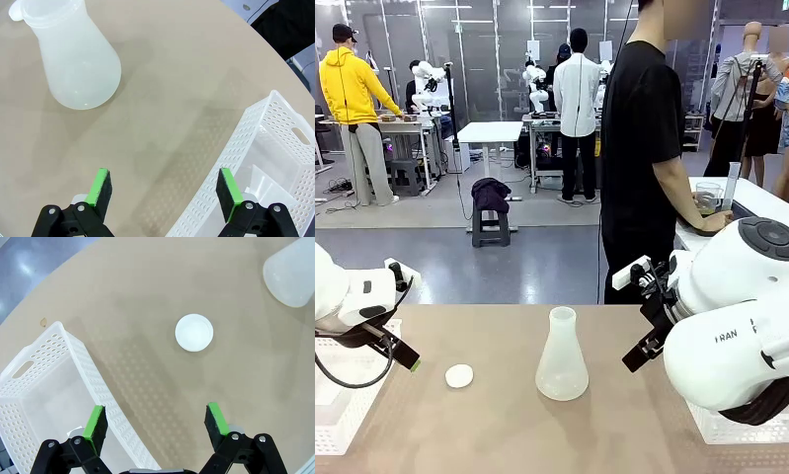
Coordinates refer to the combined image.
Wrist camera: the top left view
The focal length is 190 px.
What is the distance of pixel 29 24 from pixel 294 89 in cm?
44.9

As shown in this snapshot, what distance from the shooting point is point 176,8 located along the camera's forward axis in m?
0.304

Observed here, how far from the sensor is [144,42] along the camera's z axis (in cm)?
28.3

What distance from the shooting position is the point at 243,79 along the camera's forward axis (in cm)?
30.7

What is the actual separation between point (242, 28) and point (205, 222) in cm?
35.9

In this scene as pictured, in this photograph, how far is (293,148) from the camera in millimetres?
291

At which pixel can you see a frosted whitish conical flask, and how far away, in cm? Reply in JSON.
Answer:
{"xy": [78, 63], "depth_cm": 16.1}

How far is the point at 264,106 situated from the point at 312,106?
24.6cm

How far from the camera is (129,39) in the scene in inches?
10.98

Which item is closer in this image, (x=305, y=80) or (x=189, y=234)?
(x=189, y=234)

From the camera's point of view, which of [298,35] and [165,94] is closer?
[165,94]

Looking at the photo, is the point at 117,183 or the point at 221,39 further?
the point at 221,39

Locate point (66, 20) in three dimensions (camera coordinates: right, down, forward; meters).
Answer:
(-0.061, -0.065, 0.106)

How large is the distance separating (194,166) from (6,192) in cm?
29.8

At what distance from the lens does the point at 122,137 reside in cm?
25.8

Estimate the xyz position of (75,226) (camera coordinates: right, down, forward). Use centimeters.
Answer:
(-4.4, 5.7, 8.4)

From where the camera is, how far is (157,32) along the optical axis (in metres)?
0.289

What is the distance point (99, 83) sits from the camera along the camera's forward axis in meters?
0.214
